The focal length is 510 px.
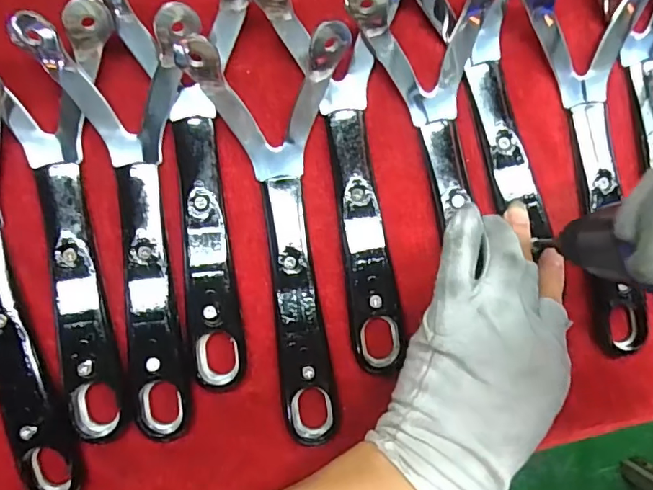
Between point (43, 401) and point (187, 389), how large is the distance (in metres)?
0.074

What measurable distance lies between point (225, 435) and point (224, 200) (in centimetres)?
13.3

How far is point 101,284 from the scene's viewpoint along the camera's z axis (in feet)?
0.909

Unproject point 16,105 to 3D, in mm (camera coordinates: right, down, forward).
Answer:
(-164, -74, 269)

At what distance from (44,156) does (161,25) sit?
0.323 feet

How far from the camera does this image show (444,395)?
22.6cm

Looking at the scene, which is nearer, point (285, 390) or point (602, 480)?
point (285, 390)

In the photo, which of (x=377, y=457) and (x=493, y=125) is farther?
(x=493, y=125)

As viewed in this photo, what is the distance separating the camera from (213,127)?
0.284m

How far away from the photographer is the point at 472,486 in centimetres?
22.5

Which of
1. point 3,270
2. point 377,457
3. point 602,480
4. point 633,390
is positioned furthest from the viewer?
point 602,480

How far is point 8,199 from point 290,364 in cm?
17.7

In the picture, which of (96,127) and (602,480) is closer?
(96,127)

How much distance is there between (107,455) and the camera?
0.282 metres

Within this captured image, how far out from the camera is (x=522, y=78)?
0.997ft

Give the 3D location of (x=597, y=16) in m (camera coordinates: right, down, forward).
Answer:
(0.162, -0.137, 0.305)

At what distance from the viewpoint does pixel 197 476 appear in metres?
0.288

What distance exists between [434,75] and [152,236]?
18.4cm

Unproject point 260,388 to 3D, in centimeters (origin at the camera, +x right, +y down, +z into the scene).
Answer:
(-3.7, 8.2, 29.0)

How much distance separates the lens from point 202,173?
0.279 m

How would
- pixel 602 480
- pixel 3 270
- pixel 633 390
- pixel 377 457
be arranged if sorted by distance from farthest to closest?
pixel 602 480, pixel 633 390, pixel 3 270, pixel 377 457

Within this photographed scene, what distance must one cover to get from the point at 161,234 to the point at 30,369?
96 mm

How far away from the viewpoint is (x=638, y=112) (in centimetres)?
30.9
